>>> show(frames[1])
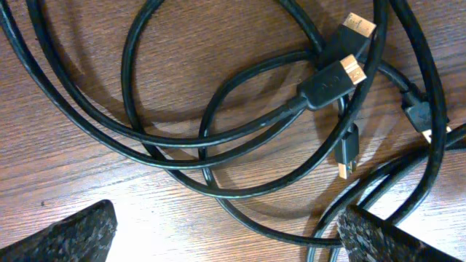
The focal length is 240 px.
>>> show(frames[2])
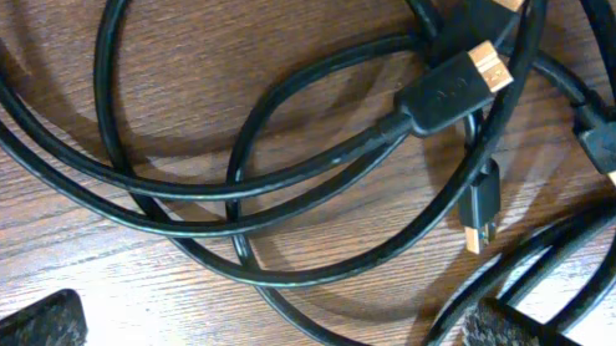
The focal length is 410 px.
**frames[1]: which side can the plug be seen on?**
right

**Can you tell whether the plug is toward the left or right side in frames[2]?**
right

